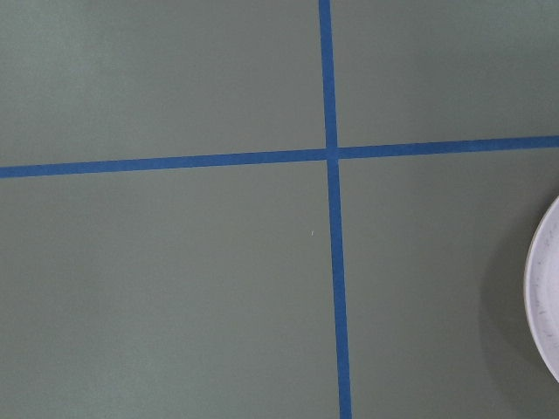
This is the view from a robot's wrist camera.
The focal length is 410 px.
(1) How far is the spot at pixel (418,354) from where the picture was taken?
1: 0.344 metres
2: 0.525 metres
Solution: 1
(2) Based on this photo, what's the distance between the spot at pixel (509,279) and the spot at pixel (326,255)?
1: 0.303 metres
2: 0.155 metres
Solution: 2
(3) From this vantage point, how far off is the spot at pixel (146,175)?
1: 0.214 metres
2: 0.615 metres
3: 0.363 metres
Solution: 3
(4) How far into the scene is the spot at pixel (509,279), counting from the camera?
1: 0.341 metres
2: 0.697 metres
3: 0.167 metres
Solution: 1
(5) Looking at this photo, what's the depth of the spot at pixel (22,182)?
1: 0.648 metres
2: 0.370 metres
Solution: 2
(6) From the camera, how far is the spot at pixel (467,264)?
1: 0.344 metres
2: 0.199 metres
3: 0.593 metres
Solution: 1
(7) Tell me how far into the scene the spot at pixel (326,255) sits, measured from the camera.
1: 0.096 metres
2: 0.351 metres
3: 0.183 metres
4: 0.672 metres
Solution: 2
(8) please estimate depth for the spot at pixel (37,199)
1: 0.070 metres
2: 0.369 metres
3: 0.121 metres
4: 0.212 metres
Solution: 2
